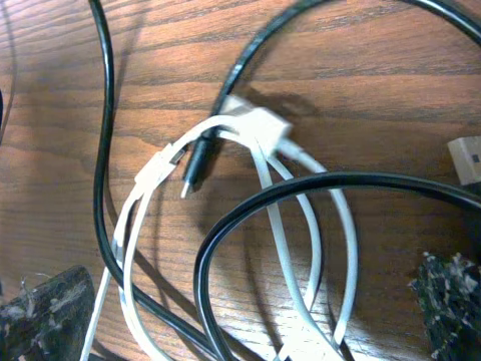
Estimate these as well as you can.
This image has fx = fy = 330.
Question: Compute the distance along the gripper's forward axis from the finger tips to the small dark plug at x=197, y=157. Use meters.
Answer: 0.052 meters

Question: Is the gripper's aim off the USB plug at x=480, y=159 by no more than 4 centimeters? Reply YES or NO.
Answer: NO

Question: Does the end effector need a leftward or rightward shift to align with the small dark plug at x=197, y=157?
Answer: Left

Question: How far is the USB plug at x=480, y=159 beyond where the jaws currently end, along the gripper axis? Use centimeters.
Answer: 1.4 centimeters

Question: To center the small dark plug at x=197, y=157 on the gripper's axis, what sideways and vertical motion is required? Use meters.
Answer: 0.020 meters left, then 0.024 meters up

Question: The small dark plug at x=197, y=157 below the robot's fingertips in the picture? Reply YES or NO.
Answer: NO

